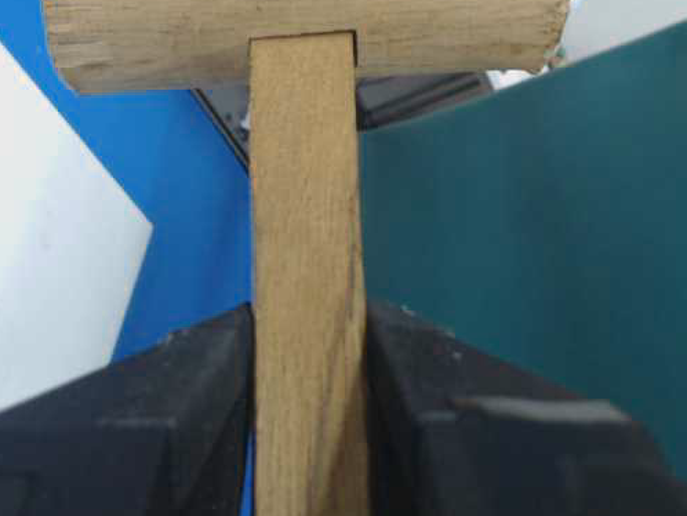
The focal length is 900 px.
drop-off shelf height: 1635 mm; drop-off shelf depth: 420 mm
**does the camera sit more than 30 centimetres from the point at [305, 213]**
no

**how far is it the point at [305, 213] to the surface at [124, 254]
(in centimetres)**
around 40.0 centimetres

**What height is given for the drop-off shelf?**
1635 mm

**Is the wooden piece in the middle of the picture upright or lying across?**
Upright

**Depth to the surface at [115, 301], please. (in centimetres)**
around 50.3 centimetres

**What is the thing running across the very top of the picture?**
A light wooden bar

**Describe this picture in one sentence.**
A close view of two light wooden pieces meeting in a T shape, with blurry dark shapes at the bottom and blue, white and dark teal surfaces behind.

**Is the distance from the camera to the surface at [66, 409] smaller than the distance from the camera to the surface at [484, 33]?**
yes

